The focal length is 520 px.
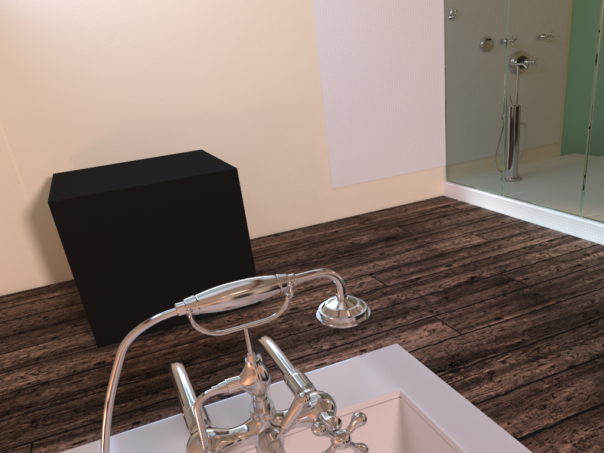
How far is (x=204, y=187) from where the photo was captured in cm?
254

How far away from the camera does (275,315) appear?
0.65 m

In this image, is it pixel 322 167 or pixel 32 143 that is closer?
pixel 32 143

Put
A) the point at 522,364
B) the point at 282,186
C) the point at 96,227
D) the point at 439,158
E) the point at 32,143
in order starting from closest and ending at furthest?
1. the point at 522,364
2. the point at 96,227
3. the point at 32,143
4. the point at 282,186
5. the point at 439,158

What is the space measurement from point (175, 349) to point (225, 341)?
0.24 meters

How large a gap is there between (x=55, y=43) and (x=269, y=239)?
186 centimetres

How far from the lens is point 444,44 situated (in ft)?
13.4

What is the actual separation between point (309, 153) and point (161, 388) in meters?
2.22

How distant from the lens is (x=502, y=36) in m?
3.51

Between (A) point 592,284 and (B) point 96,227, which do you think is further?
(A) point 592,284

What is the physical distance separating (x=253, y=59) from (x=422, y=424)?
311 centimetres

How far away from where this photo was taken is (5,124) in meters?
3.10

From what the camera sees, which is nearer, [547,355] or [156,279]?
[547,355]

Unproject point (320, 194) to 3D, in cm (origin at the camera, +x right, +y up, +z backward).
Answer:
(14, 41, -405)

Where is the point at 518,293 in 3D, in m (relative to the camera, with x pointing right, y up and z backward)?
(1.11, -0.24, -2.69)

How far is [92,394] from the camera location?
2.25 meters

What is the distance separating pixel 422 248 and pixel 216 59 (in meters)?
1.84

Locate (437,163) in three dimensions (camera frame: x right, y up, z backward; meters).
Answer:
(1.14, 0.70, -4.38)

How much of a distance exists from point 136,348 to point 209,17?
2.15 metres

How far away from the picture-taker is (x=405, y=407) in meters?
0.98

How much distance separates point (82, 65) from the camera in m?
3.17

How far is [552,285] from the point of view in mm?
2731

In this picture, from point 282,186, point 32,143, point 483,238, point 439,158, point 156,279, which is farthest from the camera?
point 439,158
